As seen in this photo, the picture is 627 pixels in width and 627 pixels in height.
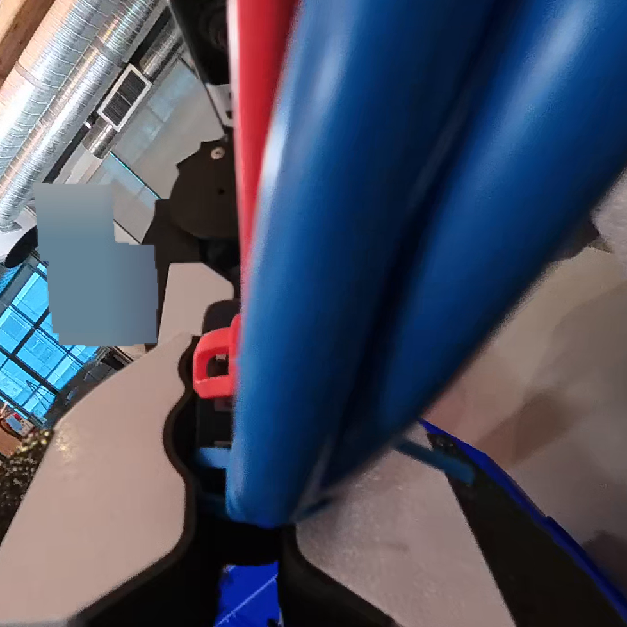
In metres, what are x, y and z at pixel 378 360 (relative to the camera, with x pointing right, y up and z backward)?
(0.006, -0.005, -0.052)

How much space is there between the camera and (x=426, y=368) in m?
0.050

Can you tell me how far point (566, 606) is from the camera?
0.219ft

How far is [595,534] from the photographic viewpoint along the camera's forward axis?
29.0 centimetres

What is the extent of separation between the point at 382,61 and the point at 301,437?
0.115ft

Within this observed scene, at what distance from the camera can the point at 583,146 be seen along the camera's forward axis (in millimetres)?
39

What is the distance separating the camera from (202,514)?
0.283 feet

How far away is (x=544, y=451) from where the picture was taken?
36.1cm

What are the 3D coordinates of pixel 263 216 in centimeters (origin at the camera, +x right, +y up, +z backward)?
(-0.5, 0.9, -5.1)

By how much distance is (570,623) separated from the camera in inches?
2.54

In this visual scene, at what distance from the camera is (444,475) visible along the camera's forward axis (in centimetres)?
8.7

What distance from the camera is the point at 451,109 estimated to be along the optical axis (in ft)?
0.136

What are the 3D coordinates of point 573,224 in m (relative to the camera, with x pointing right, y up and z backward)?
(0.018, 0.006, -0.043)
